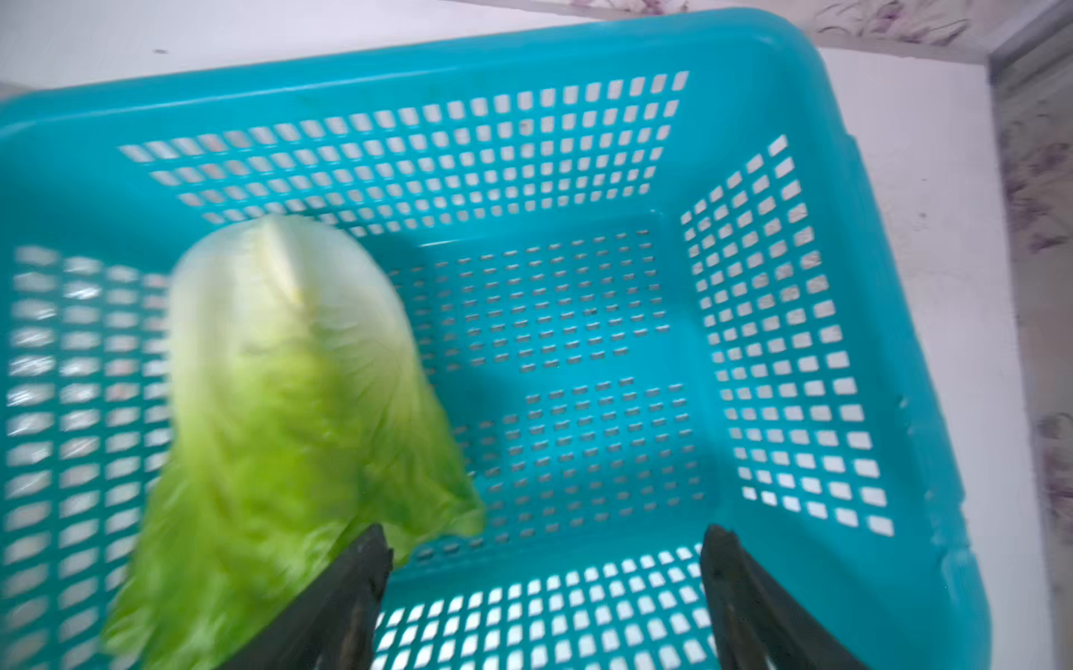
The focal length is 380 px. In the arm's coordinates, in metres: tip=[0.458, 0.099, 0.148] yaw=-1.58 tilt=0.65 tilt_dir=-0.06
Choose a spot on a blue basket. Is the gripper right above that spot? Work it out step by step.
Blue basket: pixel (601, 189)
Going straight down, the gripper lands at: (533, 466)
Error right in the picture ≈ 0.039 m
Error up in the picture ≈ 0.156 m
Picture right, in the arm's axes = (cos(yaw), sin(yaw)) = (cos(-1.58), sin(-1.58)) = (-0.009, -1.000)
Picture up, in the arm's axes = (-sin(yaw), cos(yaw)) = (1.000, -0.009)
Move = error right × picture right + error up × picture up = 0.039 × (-0.009, -1.000) + 0.156 × (1.000, -0.009) = (0.156, -0.040) m
Target = tip + move = (0.458, 0.099) + (0.156, -0.040) = (0.614, 0.059) m
Length of the move = √(0.156² + (-0.040)²) = 0.161 m
Lined up (within 0.02 m)? 0.161 ≥ 0.02, so no
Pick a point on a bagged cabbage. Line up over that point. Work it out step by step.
Bagged cabbage: pixel (314, 450)
Going straight down, the gripper lands at: (533, 466)
Error right in the picture ≈ -0.085 m
Error up in the picture ≈ 0.016 m
Picture right, in the arm's axes = (cos(yaw), sin(yaw)) = (cos(-1.58), sin(-1.58)) = (-0.009, -1.000)
Picture up, in the arm's axes = (-sin(yaw), cos(yaw)) = (1.000, -0.009)
Move = error right × picture right + error up × picture up = -0.085 × (-0.009, -1.000) + 0.016 × (1.000, -0.009) = (0.017, 0.085) m
Target = tip + move = (0.458, 0.099) + (0.017, 0.085) = (0.475, 0.184) m
Length of the move = √(0.017² + 0.085²) = 0.087 m
Lined up to begin with (within 0.02 m)? 0.087 ≥ 0.02, so no
